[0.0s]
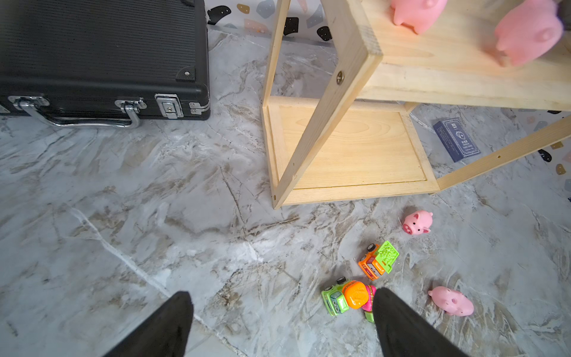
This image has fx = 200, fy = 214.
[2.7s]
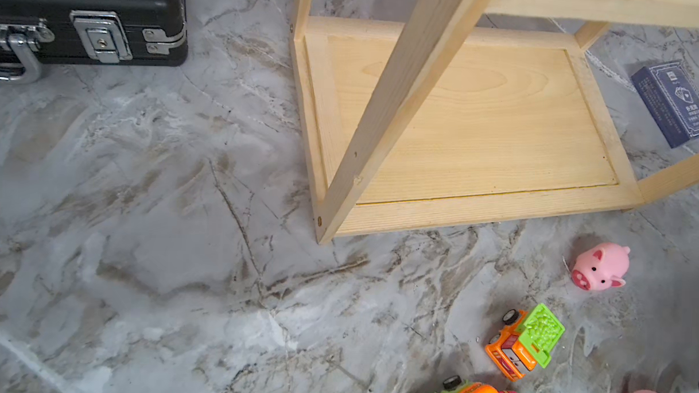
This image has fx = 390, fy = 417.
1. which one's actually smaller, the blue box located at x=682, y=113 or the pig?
the pig
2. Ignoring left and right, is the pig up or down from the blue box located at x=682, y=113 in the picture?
down
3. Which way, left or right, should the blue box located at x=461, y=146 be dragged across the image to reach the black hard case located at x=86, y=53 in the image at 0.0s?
left
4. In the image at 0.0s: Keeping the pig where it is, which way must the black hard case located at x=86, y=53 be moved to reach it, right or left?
right
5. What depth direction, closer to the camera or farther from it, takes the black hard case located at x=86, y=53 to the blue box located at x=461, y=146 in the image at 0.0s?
farther
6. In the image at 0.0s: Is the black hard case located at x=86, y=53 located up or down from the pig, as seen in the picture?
up
